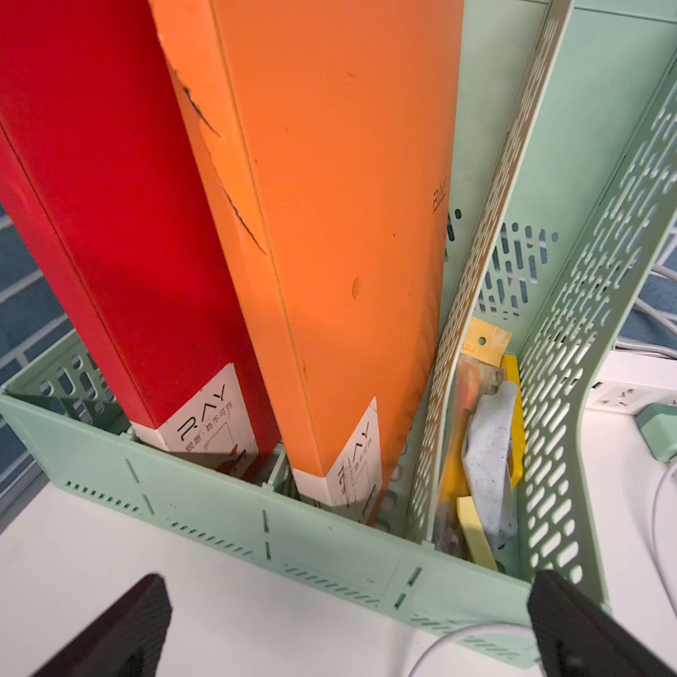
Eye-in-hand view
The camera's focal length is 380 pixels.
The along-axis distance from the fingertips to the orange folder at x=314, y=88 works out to 0.083 m.
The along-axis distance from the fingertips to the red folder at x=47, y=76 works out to 0.084 m.
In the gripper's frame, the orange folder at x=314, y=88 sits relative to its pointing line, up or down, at 0.107 m up.
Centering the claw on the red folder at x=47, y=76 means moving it 0.096 m left and 0.110 m up.
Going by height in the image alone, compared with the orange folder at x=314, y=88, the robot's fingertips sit lower.
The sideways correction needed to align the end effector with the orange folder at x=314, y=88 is 0.011 m left.
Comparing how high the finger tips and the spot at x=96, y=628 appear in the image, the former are higher.
